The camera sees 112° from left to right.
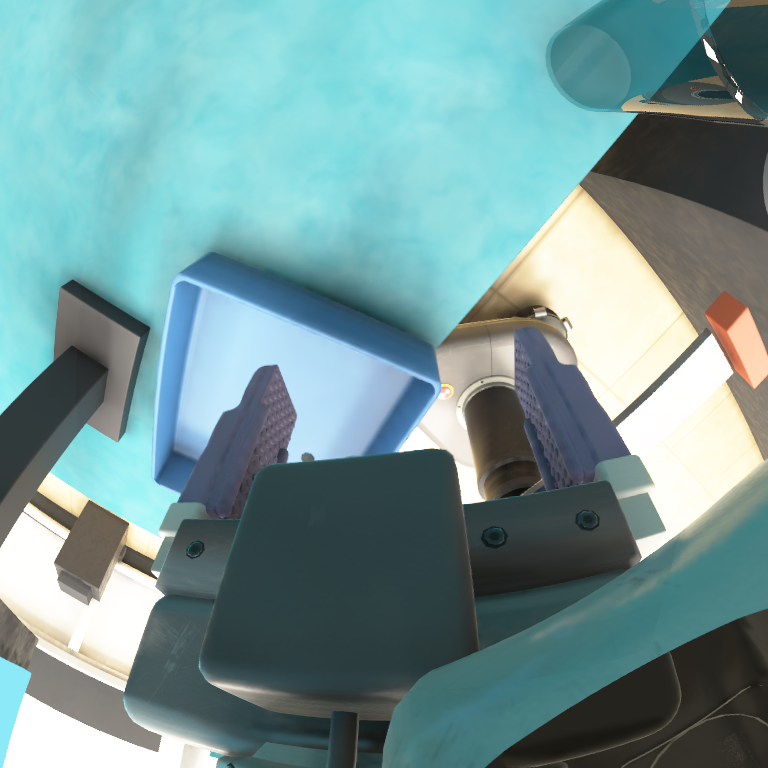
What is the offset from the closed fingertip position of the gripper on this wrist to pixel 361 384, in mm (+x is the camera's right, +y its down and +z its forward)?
(-25, 4, 171)

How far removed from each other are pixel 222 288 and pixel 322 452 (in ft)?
0.653

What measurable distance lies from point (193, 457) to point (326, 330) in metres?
0.250

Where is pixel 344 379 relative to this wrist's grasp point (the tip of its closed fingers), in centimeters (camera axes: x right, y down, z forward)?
(-3.9, 0.0, 16.9)

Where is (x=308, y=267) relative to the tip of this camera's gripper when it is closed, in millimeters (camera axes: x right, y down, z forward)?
(-61, -82, 118)

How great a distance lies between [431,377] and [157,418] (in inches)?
9.06

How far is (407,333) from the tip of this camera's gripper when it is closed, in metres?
0.153

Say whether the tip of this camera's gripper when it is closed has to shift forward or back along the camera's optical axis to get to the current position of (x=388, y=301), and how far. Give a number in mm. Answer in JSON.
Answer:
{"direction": "forward", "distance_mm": 133}

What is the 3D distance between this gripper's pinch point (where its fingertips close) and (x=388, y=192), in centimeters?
15.3

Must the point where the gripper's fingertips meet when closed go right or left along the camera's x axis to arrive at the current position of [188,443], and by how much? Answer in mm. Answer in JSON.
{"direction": "left", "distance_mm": 214}

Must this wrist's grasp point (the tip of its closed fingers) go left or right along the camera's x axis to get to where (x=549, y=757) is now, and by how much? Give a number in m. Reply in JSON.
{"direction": "right", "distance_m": 0.017}

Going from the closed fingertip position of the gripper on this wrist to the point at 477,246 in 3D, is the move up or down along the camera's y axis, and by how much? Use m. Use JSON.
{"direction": "up", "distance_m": 0.095}

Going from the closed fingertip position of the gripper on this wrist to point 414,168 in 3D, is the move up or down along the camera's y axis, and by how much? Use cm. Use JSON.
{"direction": "up", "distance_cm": 14.0}

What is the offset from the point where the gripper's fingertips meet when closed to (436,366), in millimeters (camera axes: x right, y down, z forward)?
(32, -9, 124)

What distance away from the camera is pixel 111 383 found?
31.9cm

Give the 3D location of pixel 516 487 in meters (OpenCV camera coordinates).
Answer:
(0.252, 0.197, 0.698)

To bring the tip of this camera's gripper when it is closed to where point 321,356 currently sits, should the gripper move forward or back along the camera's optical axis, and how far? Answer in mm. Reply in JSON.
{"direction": "forward", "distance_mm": 156}

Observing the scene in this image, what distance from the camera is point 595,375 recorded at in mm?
1239

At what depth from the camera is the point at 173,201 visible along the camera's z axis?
0.801ft

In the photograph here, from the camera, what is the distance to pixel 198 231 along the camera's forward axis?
25.9cm
